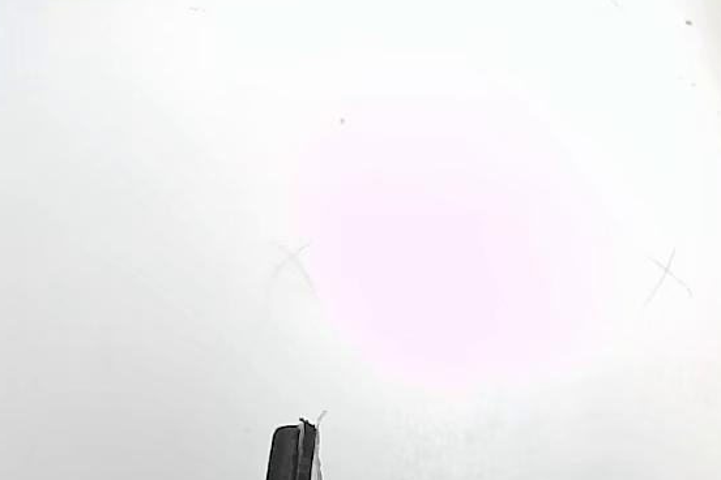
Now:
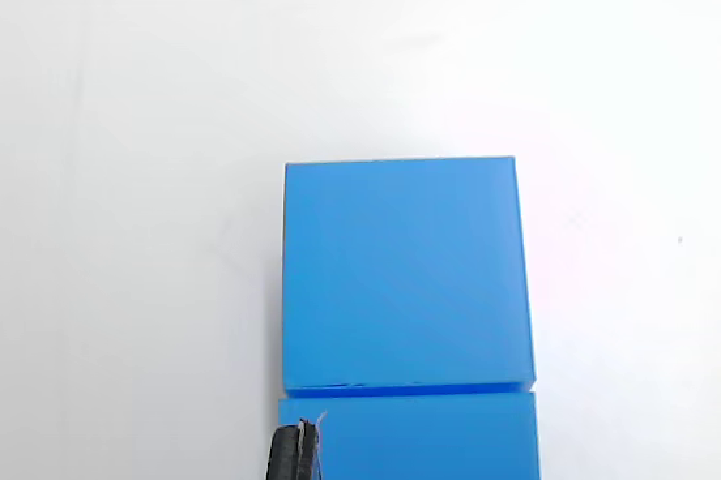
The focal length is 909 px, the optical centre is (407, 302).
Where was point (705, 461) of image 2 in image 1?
[54, 96]
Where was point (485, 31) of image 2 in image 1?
out of view
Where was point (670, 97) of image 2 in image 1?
out of view
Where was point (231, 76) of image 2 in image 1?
out of view
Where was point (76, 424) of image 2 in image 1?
out of view
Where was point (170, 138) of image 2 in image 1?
out of view
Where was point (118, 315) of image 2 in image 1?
out of view
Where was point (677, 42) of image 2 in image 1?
out of view
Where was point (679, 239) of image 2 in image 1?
out of view
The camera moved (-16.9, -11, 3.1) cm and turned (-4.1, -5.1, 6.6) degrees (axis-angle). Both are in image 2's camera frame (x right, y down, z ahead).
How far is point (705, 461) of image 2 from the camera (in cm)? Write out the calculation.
Match in image 1: (54, 96)
Lens distortion: too large to triangulate
Depth ≈ 21.8 cm
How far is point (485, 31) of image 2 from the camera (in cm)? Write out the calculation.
Match in image 1: out of view, so can't triangulate
Depth ≈ 26.4 cm
